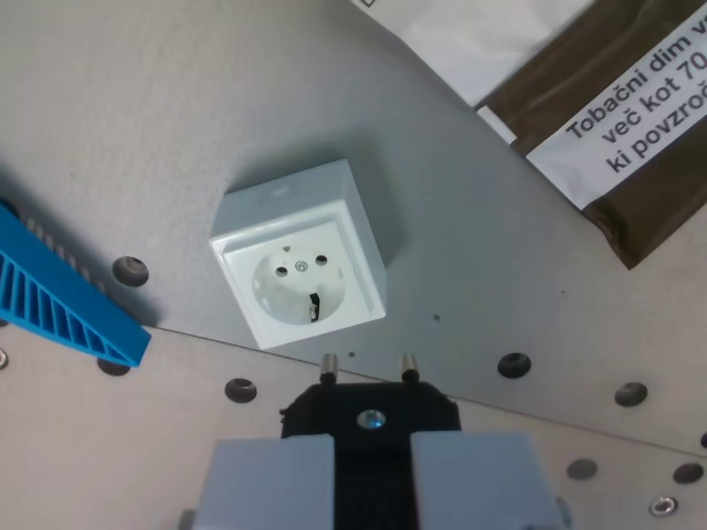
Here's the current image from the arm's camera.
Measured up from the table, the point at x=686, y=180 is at 2.0 centimetres.
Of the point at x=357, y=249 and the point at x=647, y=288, the point at x=647, y=288 is lower.
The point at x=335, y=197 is 4.2 centimetres above the table.
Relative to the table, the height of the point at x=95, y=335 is 2.6 centimetres.
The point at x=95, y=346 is 3.2 centimetres above the table.
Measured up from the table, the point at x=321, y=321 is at 5.2 centimetres.
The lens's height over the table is 29.3 centimetres.
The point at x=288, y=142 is 0.0 centimetres above the table.
